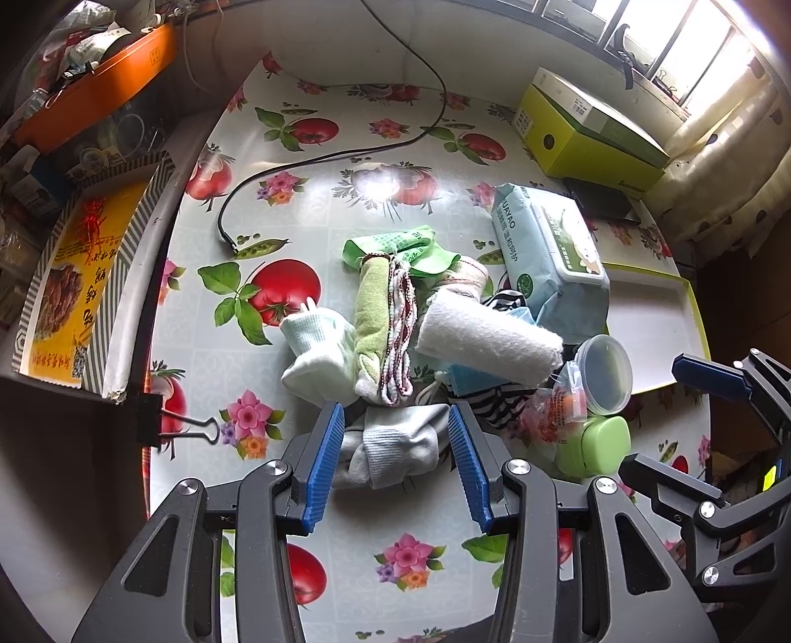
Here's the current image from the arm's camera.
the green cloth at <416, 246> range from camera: 27.9 cm
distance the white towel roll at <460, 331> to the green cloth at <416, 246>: 11.1 cm
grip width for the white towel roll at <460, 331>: 4.3 cm
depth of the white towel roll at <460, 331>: 20.6 cm
